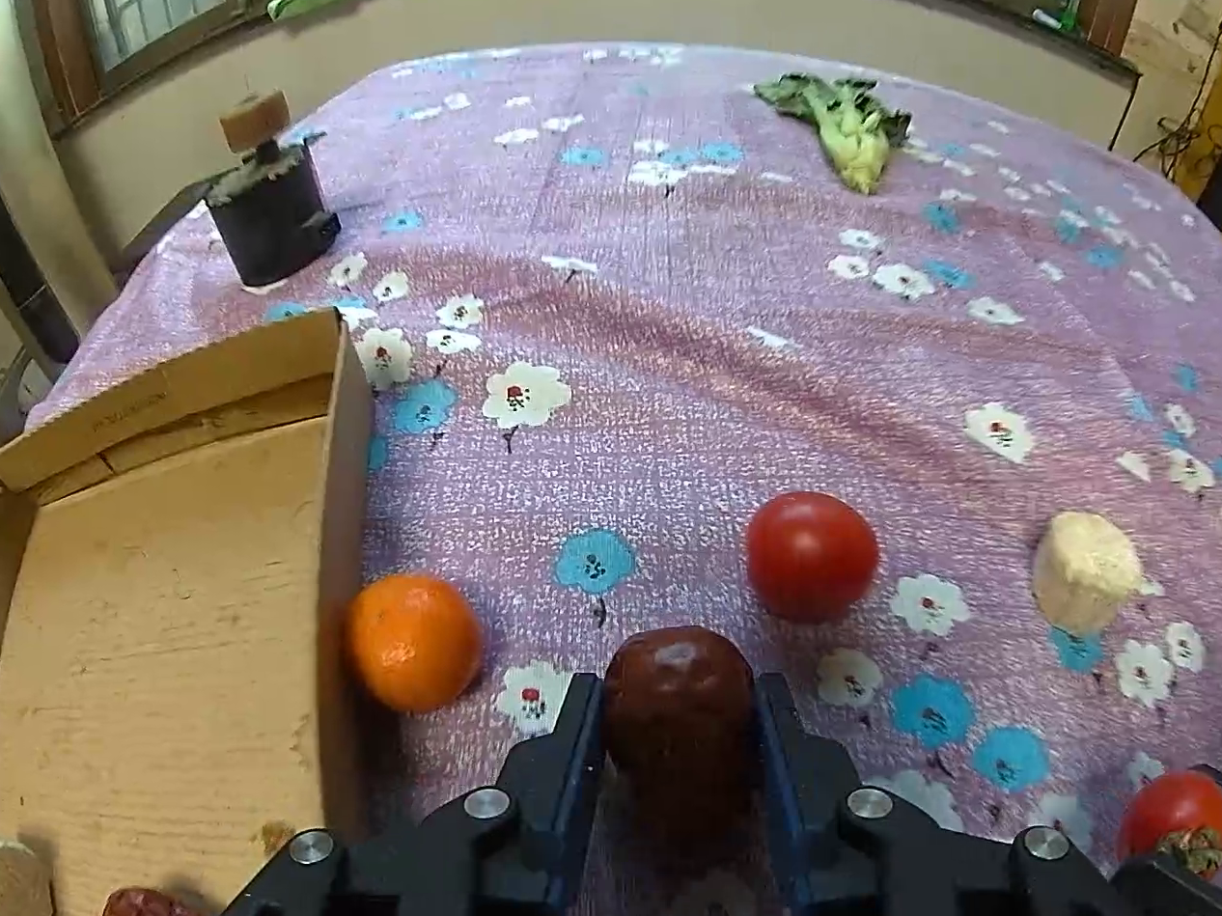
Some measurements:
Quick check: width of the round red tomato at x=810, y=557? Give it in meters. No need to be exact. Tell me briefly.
The round red tomato at x=810, y=557 measures 0.03 m across.

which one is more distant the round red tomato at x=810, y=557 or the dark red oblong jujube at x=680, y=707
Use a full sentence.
Between the round red tomato at x=810, y=557 and the dark red oblong jujube at x=680, y=707, the one lying at greater depth is the round red tomato.

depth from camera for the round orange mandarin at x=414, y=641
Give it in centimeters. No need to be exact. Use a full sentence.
The estimated depth of the round orange mandarin at x=414, y=641 from the camera is 12 cm.

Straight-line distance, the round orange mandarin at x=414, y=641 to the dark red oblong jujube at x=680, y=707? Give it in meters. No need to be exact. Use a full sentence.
The round orange mandarin at x=414, y=641 and the dark red oblong jujube at x=680, y=707 are 0.06 m apart.

